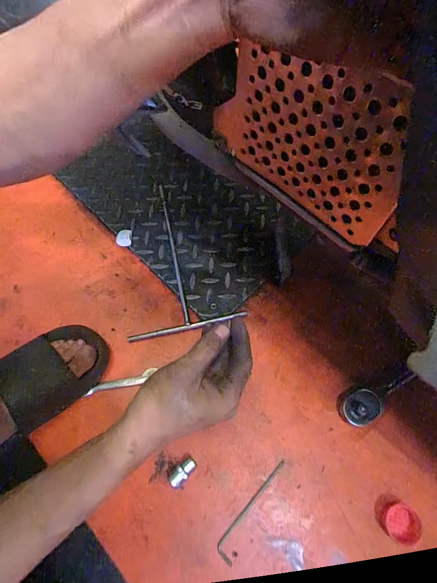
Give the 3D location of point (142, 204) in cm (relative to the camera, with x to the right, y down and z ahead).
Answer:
(-15.0, -17.2, 64.2)

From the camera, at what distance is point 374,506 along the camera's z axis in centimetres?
42.5

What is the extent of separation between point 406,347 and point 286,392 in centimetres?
20.2

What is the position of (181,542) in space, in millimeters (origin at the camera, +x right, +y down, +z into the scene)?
(-47, 317, 409)

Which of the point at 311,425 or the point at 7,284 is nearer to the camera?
the point at 311,425

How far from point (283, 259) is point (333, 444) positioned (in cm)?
30.6

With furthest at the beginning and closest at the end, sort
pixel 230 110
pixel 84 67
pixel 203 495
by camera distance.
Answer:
1. pixel 203 495
2. pixel 230 110
3. pixel 84 67

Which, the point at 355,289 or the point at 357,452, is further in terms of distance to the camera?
the point at 355,289

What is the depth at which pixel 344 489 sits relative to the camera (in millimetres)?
435

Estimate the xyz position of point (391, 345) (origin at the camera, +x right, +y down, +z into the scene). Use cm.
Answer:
(27.4, 8.5, 51.3)

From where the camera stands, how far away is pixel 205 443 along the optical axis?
0.457 metres

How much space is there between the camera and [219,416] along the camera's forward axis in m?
0.277

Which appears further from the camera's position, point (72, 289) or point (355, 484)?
point (72, 289)

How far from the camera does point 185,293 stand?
56.2 centimetres

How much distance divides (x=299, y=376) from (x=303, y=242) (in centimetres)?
24.7

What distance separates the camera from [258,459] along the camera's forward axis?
454 millimetres

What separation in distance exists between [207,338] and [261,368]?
0.240m

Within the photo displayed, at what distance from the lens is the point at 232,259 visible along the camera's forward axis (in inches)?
23.05

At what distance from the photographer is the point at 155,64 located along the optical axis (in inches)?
6.89

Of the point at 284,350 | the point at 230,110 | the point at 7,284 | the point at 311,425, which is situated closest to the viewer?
the point at 230,110

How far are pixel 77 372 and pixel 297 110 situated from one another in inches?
16.40

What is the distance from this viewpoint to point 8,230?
2.005 feet

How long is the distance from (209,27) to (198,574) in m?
0.483
